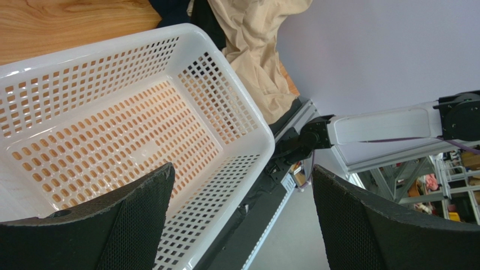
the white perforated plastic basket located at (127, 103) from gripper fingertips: 30.8 centimeters
